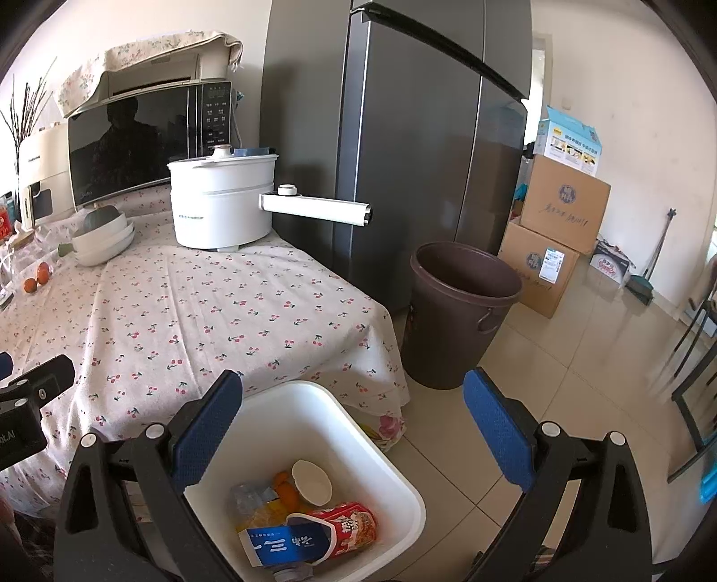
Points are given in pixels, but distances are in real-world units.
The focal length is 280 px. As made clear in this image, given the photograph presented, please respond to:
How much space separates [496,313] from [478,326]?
0.043 meters

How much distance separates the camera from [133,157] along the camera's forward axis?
0.453m

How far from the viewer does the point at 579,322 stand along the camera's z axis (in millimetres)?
935

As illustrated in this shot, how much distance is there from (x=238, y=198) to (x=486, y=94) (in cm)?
75.3

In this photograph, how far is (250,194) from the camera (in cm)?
46.0

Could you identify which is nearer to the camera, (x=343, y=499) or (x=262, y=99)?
(x=343, y=499)

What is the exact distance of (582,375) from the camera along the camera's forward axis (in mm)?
668

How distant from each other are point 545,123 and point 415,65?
2.228 feet

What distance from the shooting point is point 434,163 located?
2.001ft

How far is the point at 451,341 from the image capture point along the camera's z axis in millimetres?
541

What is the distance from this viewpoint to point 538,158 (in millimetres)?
759

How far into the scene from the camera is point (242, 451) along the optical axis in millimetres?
313

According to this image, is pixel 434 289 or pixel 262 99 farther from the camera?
pixel 262 99

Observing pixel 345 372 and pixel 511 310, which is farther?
pixel 511 310

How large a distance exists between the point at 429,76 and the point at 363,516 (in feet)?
2.683

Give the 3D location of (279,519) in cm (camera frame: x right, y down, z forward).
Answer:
(-11.5, 35.3, 31.7)

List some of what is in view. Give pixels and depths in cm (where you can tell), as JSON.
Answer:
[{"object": "beige tile floor", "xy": [582, 371], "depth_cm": 68.2}, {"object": "pale wall", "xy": [134, 27]}]

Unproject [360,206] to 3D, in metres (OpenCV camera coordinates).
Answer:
(0.014, -0.152, 0.448)
